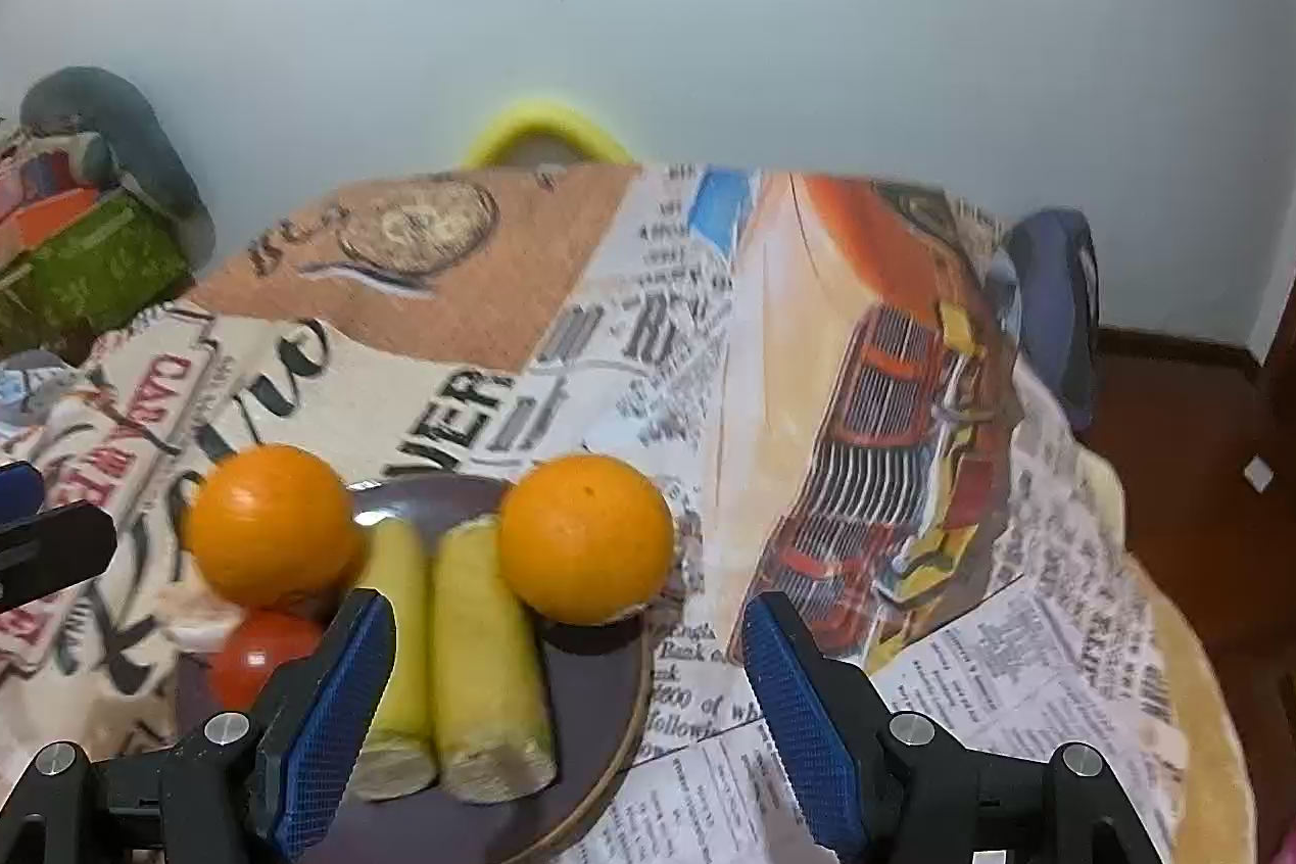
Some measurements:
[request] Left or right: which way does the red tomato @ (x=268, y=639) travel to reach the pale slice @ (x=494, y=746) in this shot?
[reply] right
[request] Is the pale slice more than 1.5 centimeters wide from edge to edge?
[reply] yes
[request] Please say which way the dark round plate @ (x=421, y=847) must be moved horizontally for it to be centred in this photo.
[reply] right
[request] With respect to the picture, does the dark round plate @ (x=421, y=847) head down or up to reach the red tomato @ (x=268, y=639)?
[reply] up
